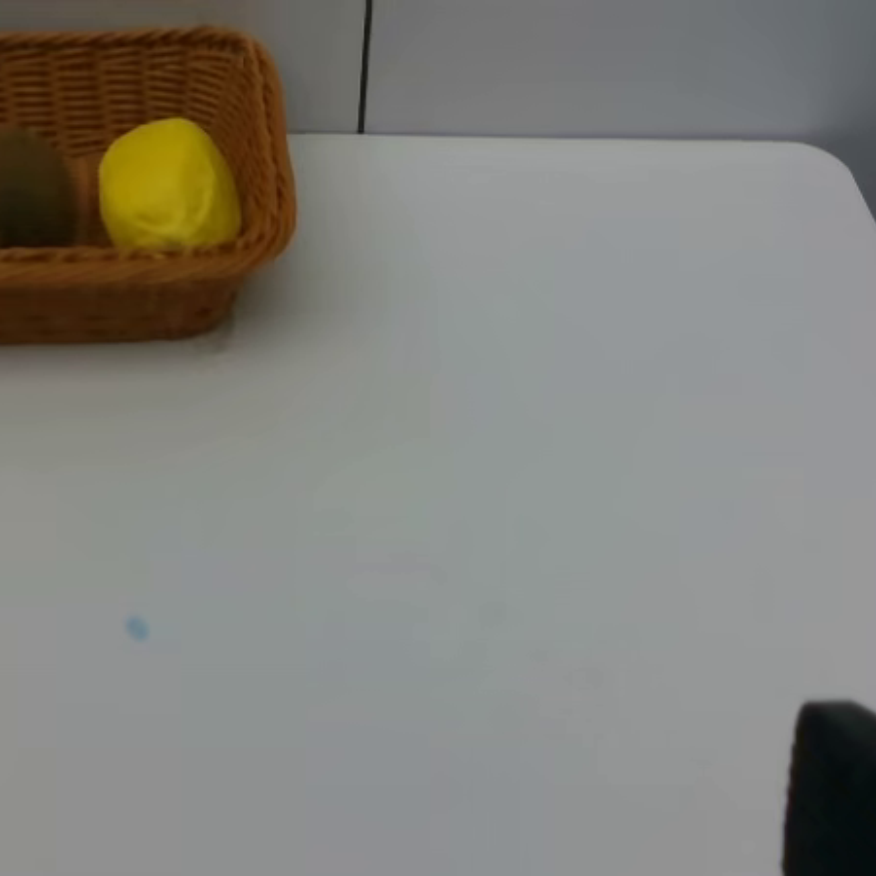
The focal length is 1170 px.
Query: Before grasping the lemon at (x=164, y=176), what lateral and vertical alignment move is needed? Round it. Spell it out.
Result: Left: six centimetres, up: one centimetre
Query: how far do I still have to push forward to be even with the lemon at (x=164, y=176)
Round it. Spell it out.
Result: Thirty-eight centimetres
